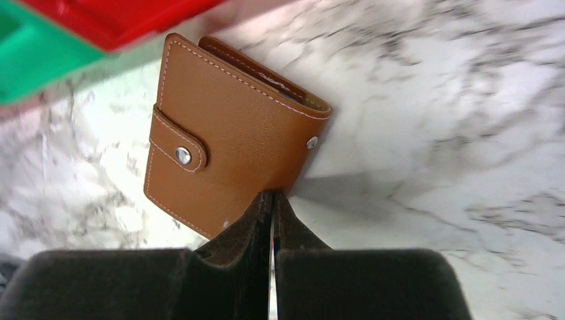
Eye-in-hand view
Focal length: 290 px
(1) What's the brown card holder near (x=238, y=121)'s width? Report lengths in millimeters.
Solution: roughly 79 mm
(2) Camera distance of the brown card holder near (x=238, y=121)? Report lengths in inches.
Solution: Depth: 5.1 in.
